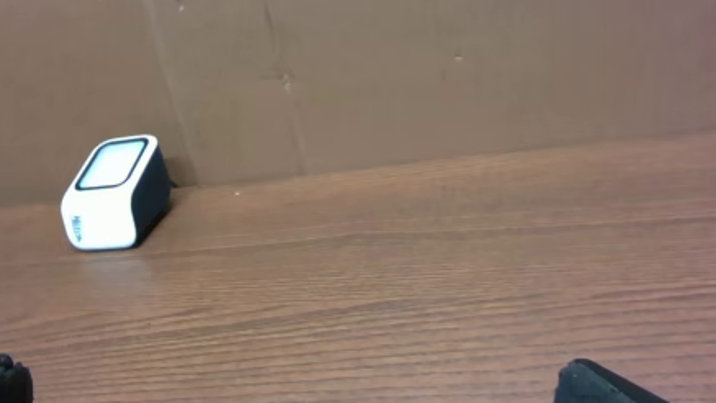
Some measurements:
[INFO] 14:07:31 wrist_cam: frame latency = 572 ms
How far is the point at [115, 192] located from the spot at pixel [359, 58]? Give it in cm.
Just about 30.1cm.
What's the range from the camera to the point at [115, 192]? Give it in cm.
Looks like 53.9cm.
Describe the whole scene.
A small white and black device with a pale, dark-bordered panel on its slanted top sits at the left of a brown wood-grain surface. Behind it is a plain brown backdrop that looks like cardboard. Dark parts, probably the gripper's fingers, poke in at the bottom left and bottom right.
Which is at less depth: the spot at pixel [323, 390] or the spot at pixel [608, 61]?
The spot at pixel [323, 390], by the look of it.
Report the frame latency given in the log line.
The frame latency is 572 ms.
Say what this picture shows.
A small white and black device stands on a brown wood-grain surface in front of a plain brown backdrop.
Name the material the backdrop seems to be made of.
Brown cardboard
